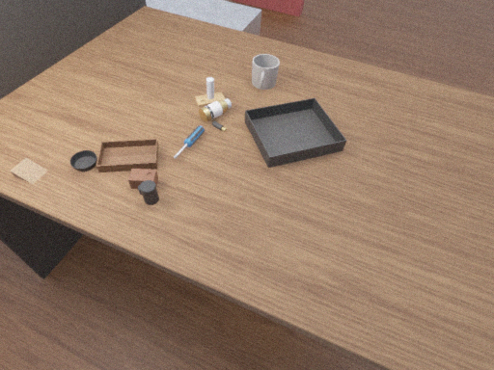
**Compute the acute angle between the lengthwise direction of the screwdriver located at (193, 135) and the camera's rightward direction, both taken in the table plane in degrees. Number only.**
63

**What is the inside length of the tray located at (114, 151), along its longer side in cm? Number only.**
14.5

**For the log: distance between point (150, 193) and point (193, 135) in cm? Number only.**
24.1

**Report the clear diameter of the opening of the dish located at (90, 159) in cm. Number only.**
6.5

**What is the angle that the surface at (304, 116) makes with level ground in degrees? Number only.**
1

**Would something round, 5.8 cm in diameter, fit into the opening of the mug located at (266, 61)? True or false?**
True.

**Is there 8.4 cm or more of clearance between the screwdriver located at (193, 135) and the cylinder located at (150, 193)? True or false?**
True.

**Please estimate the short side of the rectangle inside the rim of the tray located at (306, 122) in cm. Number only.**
19.9

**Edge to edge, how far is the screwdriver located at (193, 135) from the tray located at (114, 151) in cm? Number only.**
4.3

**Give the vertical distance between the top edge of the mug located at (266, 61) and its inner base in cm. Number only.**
8.0

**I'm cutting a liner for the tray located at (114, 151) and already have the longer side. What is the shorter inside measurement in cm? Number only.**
8.6

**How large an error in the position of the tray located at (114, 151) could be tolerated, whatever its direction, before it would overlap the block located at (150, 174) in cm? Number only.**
2.4

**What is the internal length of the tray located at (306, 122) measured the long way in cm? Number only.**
23.2

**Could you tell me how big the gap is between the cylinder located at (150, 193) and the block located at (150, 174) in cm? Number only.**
1.3

